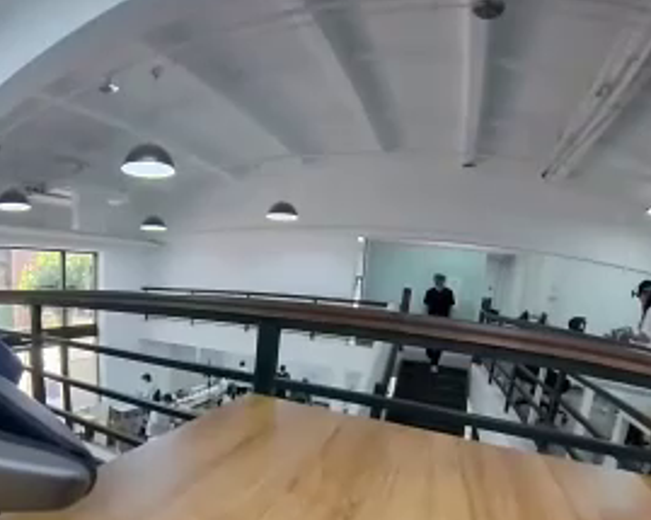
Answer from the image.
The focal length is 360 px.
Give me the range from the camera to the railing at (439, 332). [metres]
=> approximately 0.86 m
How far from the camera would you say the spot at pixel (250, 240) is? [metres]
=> approximately 6.95 m
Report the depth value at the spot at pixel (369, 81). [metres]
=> approximately 4.65 m
